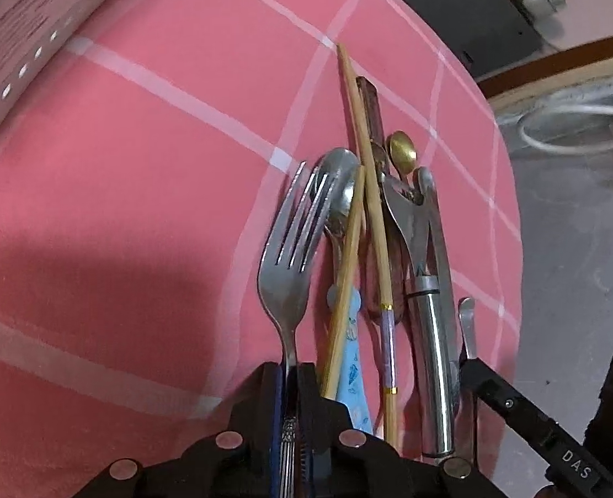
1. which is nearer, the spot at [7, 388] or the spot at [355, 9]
the spot at [7, 388]
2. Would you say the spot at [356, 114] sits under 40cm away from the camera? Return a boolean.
true
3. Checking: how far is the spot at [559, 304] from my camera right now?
54.8cm
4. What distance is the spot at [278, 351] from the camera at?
12.0cm
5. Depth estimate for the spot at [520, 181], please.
73.1cm
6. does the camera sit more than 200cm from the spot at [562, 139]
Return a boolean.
false
